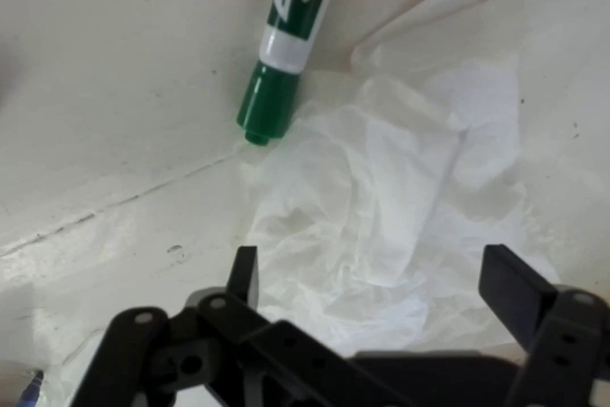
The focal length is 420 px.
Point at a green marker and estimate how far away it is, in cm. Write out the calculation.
Position in the image: (274, 109)
Endpoints: (259, 60), (300, 73)
Apparent size = √((300 − 259)² + (73 − 60)²) = 43 px
Actual size ≈ 1.4 cm
Depth = focal length × actual size / apparent size = 420 × 1.4 / 43 = 13.7 cm
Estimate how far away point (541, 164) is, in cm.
20.1
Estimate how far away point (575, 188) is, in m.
0.214
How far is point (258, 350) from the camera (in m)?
0.089
